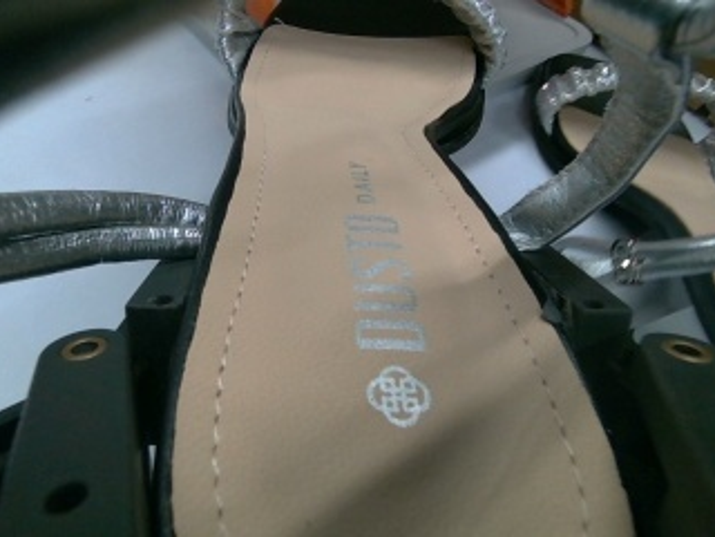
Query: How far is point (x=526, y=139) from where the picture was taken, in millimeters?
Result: ~279 millimeters
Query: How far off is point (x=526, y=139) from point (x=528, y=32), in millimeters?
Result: ~102 millimeters
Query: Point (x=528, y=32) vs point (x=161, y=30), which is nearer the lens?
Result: point (x=161, y=30)
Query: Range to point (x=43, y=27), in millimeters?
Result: ~267 millimeters
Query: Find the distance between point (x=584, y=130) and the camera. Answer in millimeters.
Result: ~266 millimeters
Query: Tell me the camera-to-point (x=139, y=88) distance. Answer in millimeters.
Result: ~250 millimeters
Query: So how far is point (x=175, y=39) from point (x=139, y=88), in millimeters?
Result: ~52 millimeters
